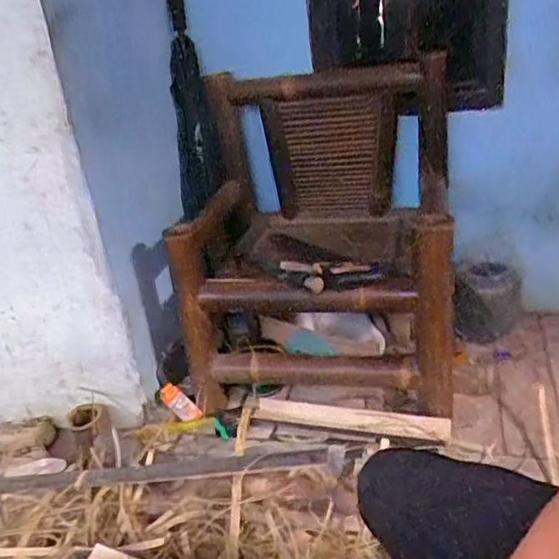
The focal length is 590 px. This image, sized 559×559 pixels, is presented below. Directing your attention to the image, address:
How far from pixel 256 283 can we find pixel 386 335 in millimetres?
456

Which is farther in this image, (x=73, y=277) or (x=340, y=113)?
(x=340, y=113)

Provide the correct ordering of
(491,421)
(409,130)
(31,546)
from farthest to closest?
1. (409,130)
2. (491,421)
3. (31,546)

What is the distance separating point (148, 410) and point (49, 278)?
380 mm

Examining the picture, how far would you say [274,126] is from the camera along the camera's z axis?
4.635 feet

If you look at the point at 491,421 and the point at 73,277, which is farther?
the point at 491,421

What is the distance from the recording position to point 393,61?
137.8cm

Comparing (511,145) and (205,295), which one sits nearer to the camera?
(205,295)

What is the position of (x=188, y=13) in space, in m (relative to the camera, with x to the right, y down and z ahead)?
(-0.202, -0.594, 1.317)

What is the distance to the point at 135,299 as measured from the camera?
4.316 ft

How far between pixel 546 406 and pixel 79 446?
103.2cm

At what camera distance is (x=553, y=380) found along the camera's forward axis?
137.0cm

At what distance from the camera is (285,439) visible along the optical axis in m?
1.292

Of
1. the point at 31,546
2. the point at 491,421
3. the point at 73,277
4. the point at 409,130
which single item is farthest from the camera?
the point at 409,130

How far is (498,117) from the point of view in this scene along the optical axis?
60.53 inches

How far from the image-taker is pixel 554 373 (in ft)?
4.528

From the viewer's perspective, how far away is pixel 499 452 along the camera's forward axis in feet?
4.046

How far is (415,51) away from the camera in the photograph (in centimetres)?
137.8

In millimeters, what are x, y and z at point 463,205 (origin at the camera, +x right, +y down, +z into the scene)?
(488, -196, 1564)

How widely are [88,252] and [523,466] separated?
971 mm

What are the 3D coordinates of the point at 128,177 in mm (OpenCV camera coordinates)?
(-356, -242, 1393)

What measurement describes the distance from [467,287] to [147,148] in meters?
0.878

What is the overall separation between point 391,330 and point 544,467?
0.509 metres
